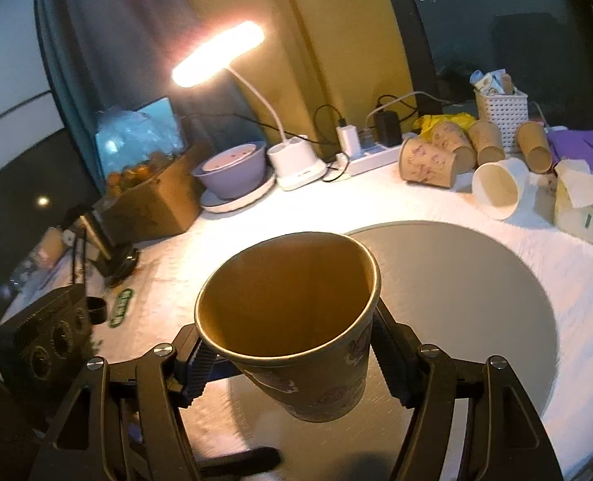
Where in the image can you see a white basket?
(502, 109)

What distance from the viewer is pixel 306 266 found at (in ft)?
0.391

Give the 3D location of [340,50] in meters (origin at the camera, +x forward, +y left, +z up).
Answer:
(0.367, -0.081, 0.351)

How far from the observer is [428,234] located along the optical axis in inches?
10.52

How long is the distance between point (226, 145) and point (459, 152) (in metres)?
0.509

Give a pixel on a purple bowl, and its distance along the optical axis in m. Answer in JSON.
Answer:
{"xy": [233, 168], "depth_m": 0.439}

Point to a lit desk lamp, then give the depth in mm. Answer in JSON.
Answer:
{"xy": [294, 162], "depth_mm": 497}

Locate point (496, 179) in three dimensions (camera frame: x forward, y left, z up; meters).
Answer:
(0.227, -0.239, 0.072)

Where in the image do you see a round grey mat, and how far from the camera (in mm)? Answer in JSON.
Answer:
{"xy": [463, 293], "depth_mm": 192}

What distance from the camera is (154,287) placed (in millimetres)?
363

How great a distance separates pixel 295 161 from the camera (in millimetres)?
498

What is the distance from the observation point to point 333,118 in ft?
1.524

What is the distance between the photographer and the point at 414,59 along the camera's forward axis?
15.05 inches

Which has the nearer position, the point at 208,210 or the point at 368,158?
the point at 368,158

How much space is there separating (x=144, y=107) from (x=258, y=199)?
1.309 ft

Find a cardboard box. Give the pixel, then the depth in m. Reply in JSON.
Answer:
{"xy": [155, 199], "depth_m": 0.427}

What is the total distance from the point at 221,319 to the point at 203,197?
480 mm

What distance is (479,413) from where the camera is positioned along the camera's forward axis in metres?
0.049

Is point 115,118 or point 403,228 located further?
point 115,118

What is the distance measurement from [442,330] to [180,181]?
19.84 inches

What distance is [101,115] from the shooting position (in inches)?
17.70

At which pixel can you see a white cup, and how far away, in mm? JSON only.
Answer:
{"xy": [497, 188], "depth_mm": 233}

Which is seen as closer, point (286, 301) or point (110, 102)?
point (286, 301)
